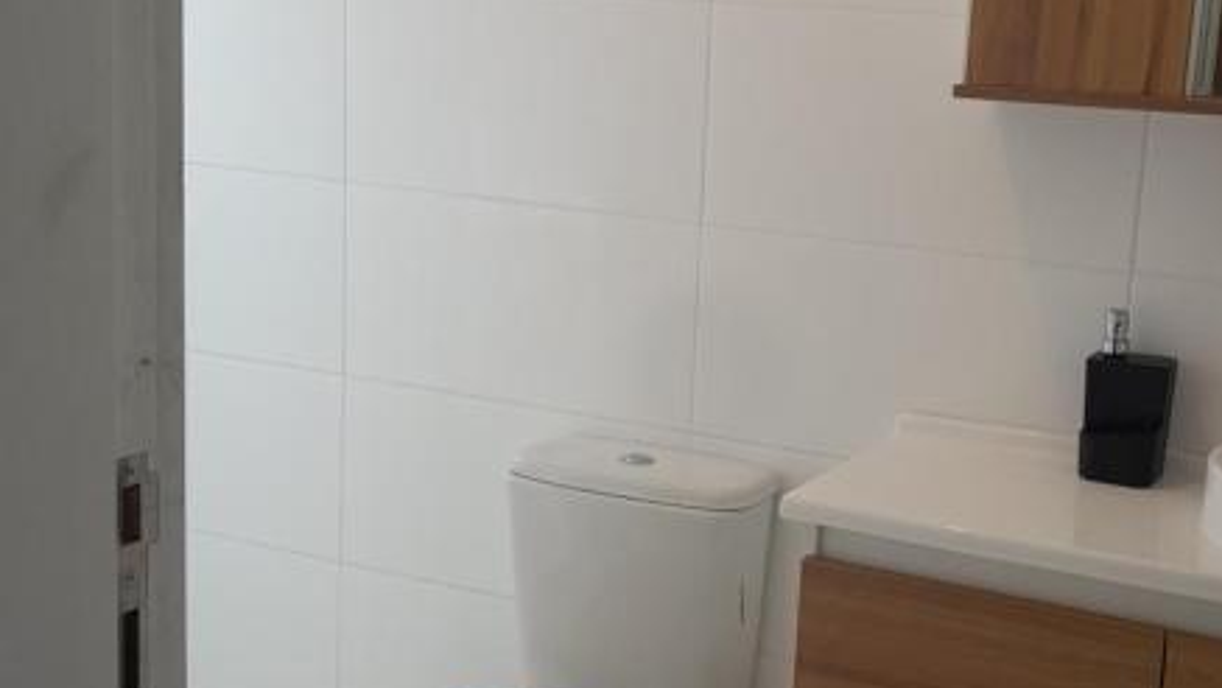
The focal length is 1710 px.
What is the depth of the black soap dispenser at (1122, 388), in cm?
209.2
